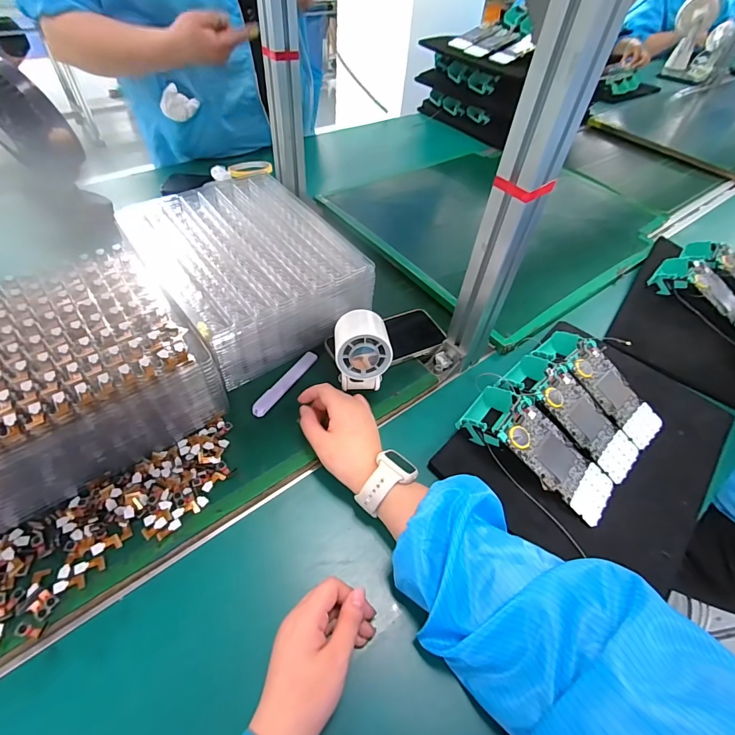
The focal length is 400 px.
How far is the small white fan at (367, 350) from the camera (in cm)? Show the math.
Edges: (363, 309), (363, 390)
Real span ≈ 9.6 cm
Apparent span = 390 − 309 = 81 px
Distance = focal length × real span / apparent span = 400 × 9.6 / 81 = 47.4 cm
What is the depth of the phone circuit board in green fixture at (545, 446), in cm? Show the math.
Edges: (475, 400), (609, 498)
Real span ≈ 18.4 cm
Apparent span = √((609 − 475)² + (498 − 400)²) = 166 px
Distance = focal length × real span / apparent span = 400 × 18.4 / 166 = 44.3 cm
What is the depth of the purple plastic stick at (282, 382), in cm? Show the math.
Edges: (314, 353), (253, 415)
Real span ≈ 10.6 cm
Apparent span = √((314 − 253)² + (415 − 353)²) = 87 px
Distance = focal length × real span / apparent span = 400 × 10.6 / 87 = 48.7 cm
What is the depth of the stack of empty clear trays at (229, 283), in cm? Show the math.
Edges: (206, 184), (314, 347)
Real span ≈ 27.2 cm
Apparent span = √((314 − 206)² + (347 − 184)²) = 196 px
Distance = focal length × real span / apparent span = 400 × 27.2 / 196 = 55.5 cm
